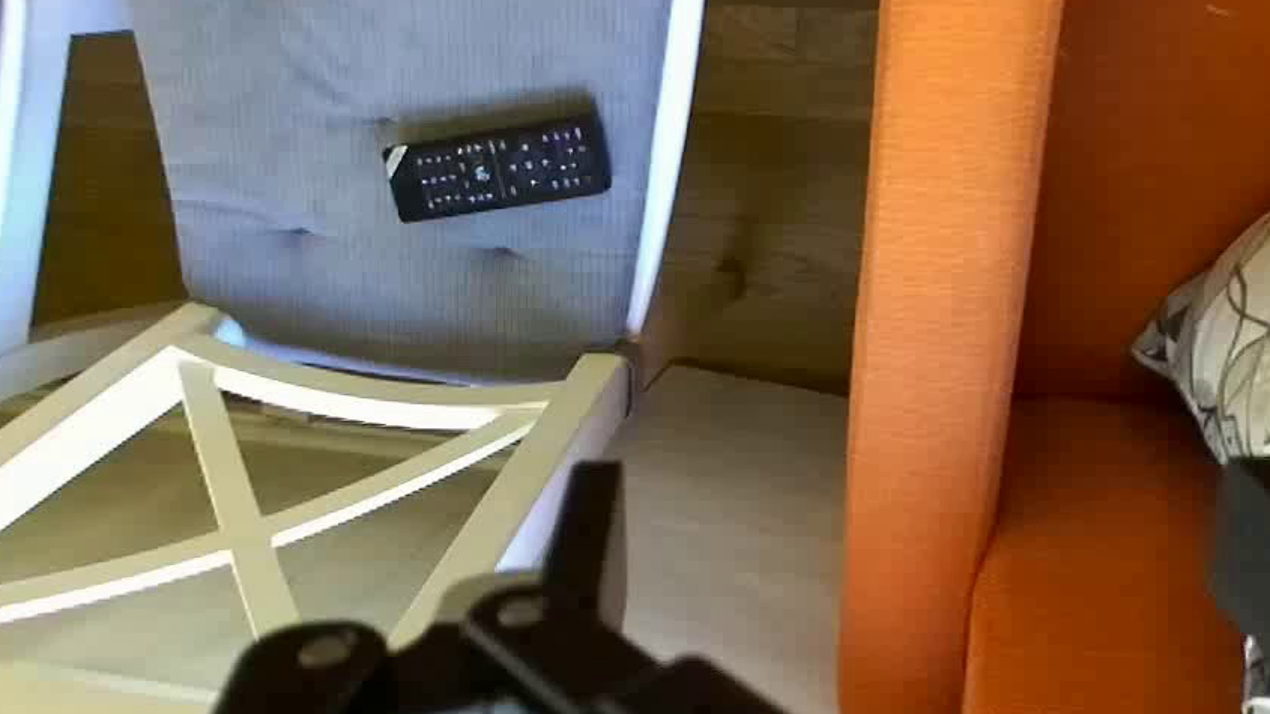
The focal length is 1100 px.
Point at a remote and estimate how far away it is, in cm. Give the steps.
Location: (496, 169)
Endpoints: (391, 190), (606, 150)
Size in the image = √((606 - 391)² + (190 - 150)²) = 219 px
Actual size ≈ 15.8 cm
Depth = focal length · actual size / size in the image = 1100 · 15.8 / 219 = 79.4 cm
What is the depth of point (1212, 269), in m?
0.677
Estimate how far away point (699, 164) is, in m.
1.218
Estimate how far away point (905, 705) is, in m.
0.684
